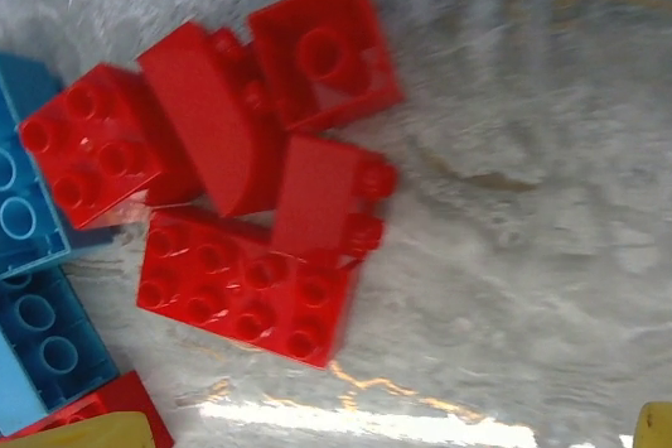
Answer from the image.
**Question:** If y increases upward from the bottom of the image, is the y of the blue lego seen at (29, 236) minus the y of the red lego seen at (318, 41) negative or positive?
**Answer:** negative

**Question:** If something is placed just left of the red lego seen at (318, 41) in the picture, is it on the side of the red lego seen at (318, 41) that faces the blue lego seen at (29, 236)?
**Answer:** yes

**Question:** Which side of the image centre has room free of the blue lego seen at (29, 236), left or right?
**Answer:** right

